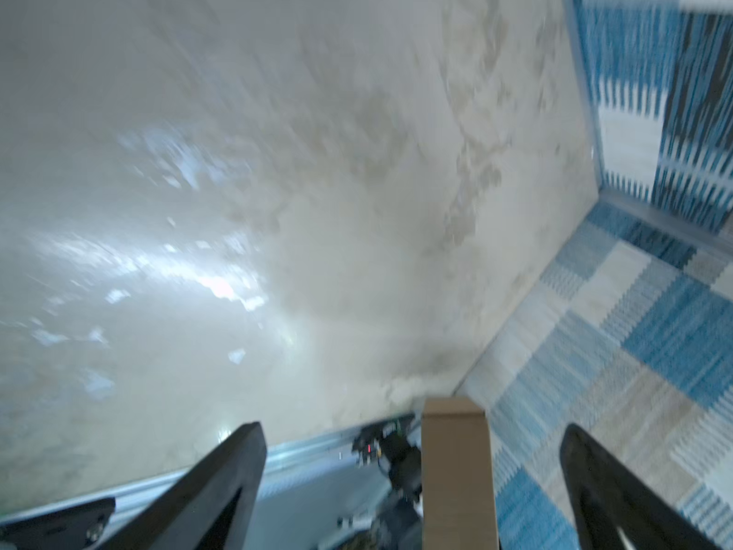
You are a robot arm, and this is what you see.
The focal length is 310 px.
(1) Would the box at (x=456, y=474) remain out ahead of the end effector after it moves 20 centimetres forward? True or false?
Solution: false
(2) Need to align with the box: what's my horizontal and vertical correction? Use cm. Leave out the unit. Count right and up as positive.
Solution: 3.5, -13.8
